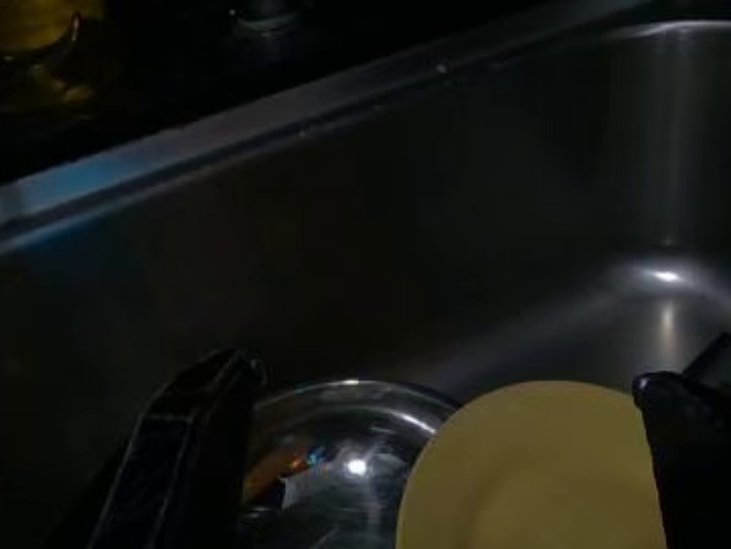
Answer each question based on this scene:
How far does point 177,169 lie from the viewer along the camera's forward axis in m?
0.413

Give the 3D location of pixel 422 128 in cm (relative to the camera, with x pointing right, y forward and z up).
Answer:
(3.1, 45.0, 8.0)

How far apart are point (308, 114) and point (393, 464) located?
0.188 meters

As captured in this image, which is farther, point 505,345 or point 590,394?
point 505,345

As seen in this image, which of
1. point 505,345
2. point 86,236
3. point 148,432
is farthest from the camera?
point 505,345

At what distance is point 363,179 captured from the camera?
44.7cm

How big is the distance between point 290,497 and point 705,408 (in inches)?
13.56

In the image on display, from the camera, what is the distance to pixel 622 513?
1.192 feet

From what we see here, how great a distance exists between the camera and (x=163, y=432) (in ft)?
0.272

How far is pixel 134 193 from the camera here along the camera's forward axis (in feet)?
1.324

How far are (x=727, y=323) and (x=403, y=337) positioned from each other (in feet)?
0.674

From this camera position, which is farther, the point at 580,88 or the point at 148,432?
the point at 580,88

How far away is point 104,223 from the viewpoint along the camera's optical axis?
0.396 meters

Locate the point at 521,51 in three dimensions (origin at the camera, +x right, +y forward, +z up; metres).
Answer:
(0.089, 0.465, 0.127)

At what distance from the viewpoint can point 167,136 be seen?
415 mm

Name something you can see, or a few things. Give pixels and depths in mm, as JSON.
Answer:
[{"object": "bowl", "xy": [320, 527], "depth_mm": 402}]

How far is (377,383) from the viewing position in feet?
1.485

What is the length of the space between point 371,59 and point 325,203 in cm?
8.4
